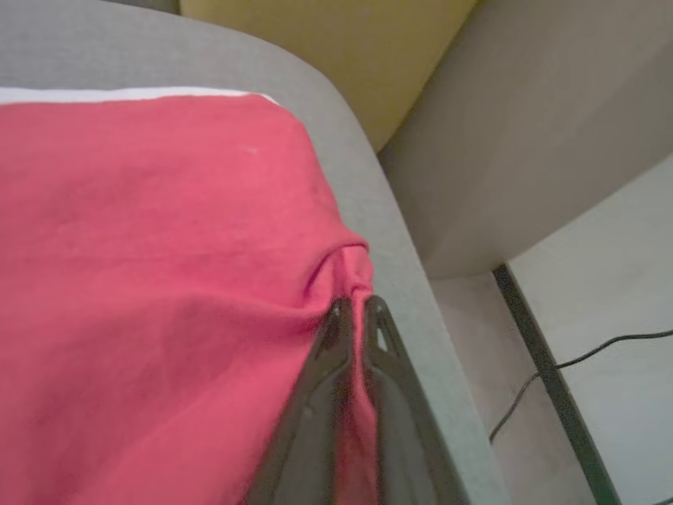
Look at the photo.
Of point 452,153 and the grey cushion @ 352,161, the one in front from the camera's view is the grey cushion @ 352,161.
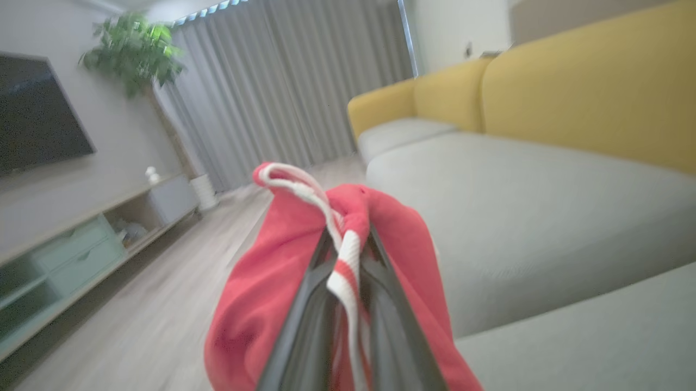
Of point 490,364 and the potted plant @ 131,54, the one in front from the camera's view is point 490,364.
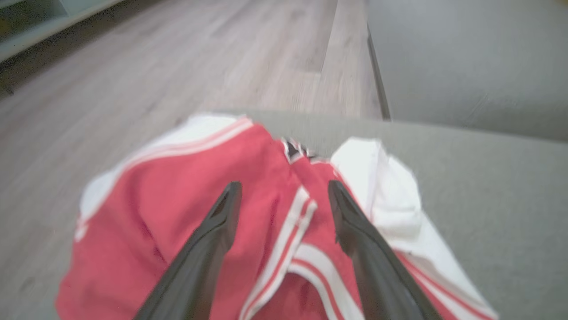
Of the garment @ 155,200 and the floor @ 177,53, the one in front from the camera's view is the garment.
